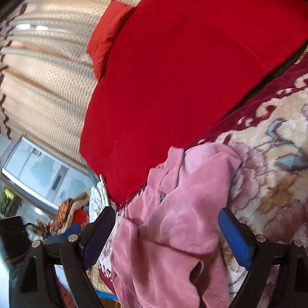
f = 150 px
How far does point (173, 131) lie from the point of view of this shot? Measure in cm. 46 cm.
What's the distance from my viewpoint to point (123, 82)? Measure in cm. 53 cm.
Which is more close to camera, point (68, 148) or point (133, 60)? Point (133, 60).
